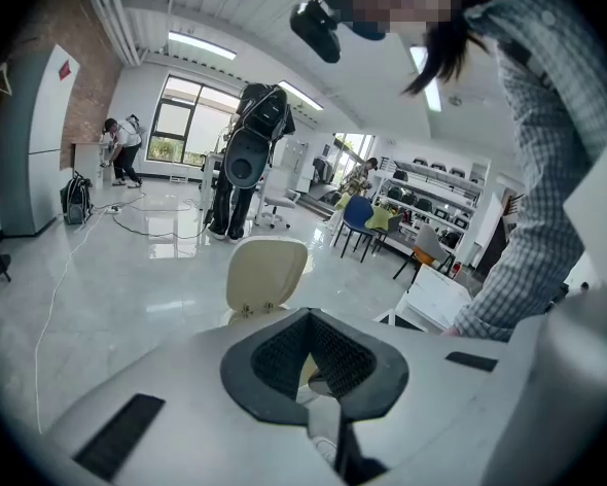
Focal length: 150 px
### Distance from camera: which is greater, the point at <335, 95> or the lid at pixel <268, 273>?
the point at <335, 95>

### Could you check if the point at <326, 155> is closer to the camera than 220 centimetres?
no

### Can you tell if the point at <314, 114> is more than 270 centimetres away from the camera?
yes

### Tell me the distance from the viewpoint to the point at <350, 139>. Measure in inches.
176.3 inches

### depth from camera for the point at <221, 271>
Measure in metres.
1.074 metres

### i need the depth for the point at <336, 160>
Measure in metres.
4.869 metres

